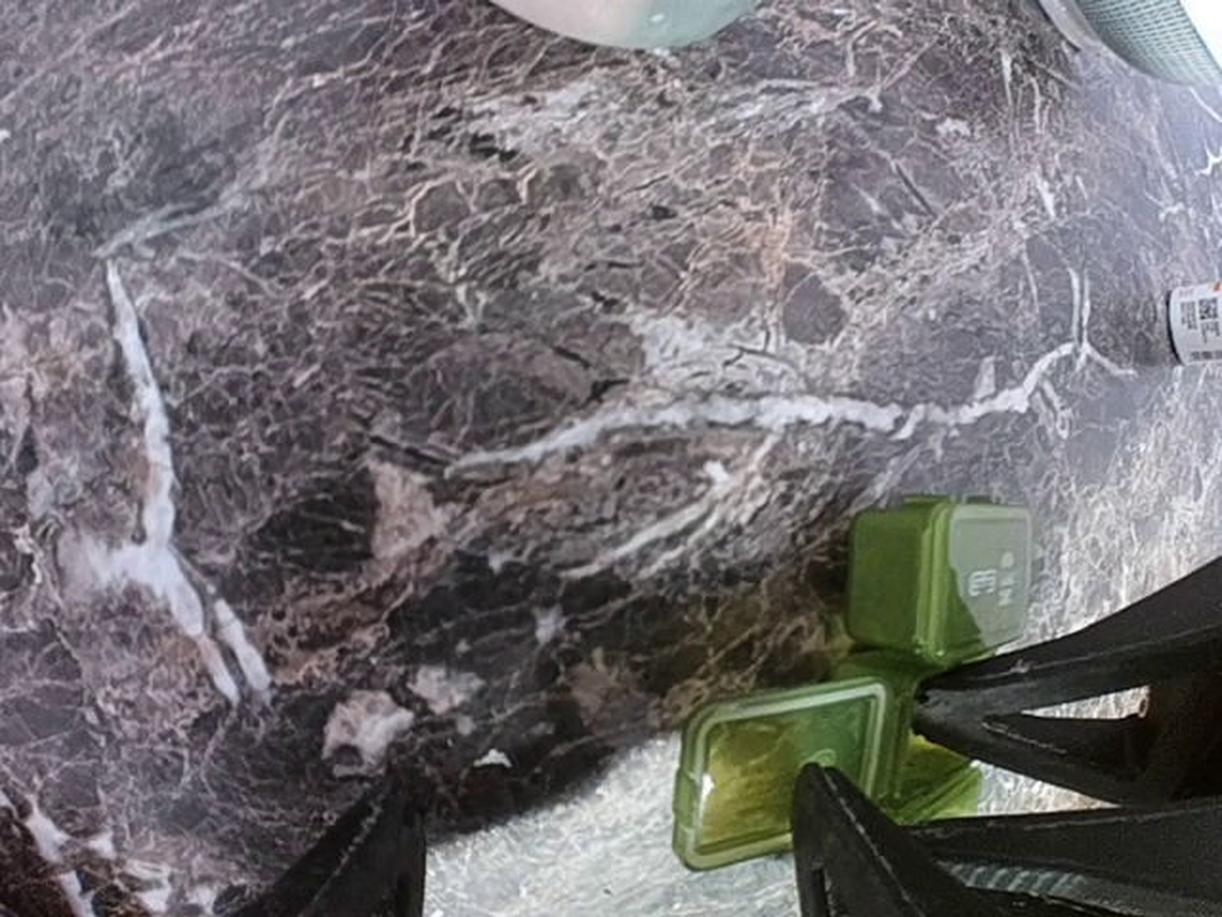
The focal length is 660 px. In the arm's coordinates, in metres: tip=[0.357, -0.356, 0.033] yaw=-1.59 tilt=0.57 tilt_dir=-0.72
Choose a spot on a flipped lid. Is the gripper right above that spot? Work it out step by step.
Flipped lid: pixel (774, 765)
Going straight down, the gripper lands at: (575, 768)
Offset right in the image: about 0.023 m
Offset up in the image: about 0.006 m
Image right, in the arm's axes = (cos(yaw), sin(yaw)) = (cos(-1.59), sin(-1.59)) = (-0.019, -1.000)
Image up, in the arm's axes = (-sin(yaw), cos(yaw)) = (1.000, -0.019)
Move = offset right * image right + offset up * image up = 0.023 * (-0.019, -1.000) + 0.006 * (1.000, -0.019) = (0.006, -0.023) m
Target = tip + move = (0.357, -0.356) + (0.006, -0.023) = (0.363, -0.379) m
Distance to move = sqrt(0.006^2 + (-0.023)^2) = 0.024 m
Lined up (within 0.02 m)? 0.024 >= 0.02, so no
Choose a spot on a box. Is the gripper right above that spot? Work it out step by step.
Box: pixel (940, 574)
Going straight down, the gripper lands at: (575, 768)
Offset right in the image: about 0.056 m
Offset up in the image: about 0.033 m
Image right, in the arm's axes = (cos(yaw), sin(yaw)) = (cos(-1.59), sin(-1.59)) = (-0.019, -1.000)
Image up, in the arm's axes = (-sin(yaw), cos(yaw)) = (1.000, -0.019)
Move = offset right * image right + offset up * image up = 0.056 * (-0.019, -1.000) + 0.033 * (1.000, -0.019) = (0.032, -0.057) m
Target = tip + move = (0.357, -0.356) + (0.032, -0.057) = (0.389, -0.413) m
Distance to move = sqrt(0.032^2 + (-0.057)^2) = 0.065 m
Lined up (within 0.02 m)? 0.065 >= 0.02, so no
